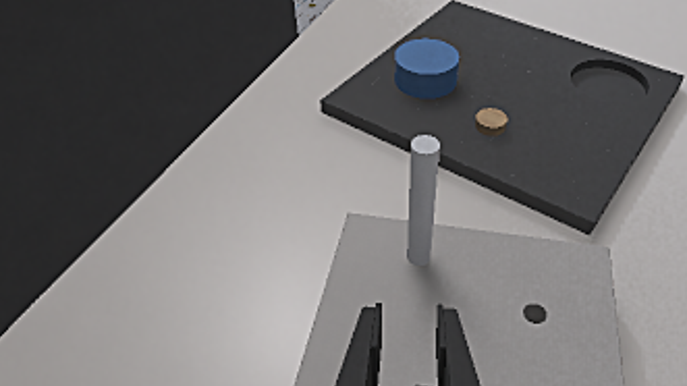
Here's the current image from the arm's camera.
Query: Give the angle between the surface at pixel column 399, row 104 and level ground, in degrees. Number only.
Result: 1
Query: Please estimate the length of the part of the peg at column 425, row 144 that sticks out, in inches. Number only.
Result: 2.4
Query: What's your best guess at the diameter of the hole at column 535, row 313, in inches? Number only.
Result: 0.4
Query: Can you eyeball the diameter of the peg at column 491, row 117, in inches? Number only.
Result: 0.7
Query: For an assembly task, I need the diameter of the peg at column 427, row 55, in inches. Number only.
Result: 1.5
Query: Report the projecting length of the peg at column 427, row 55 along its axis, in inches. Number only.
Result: 0.7
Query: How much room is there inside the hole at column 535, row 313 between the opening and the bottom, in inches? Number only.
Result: 0.5
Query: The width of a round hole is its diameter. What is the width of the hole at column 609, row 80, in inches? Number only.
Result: 1.9
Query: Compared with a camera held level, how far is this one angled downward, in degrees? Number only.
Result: 45
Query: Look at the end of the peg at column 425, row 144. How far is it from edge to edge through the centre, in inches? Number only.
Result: 0.4
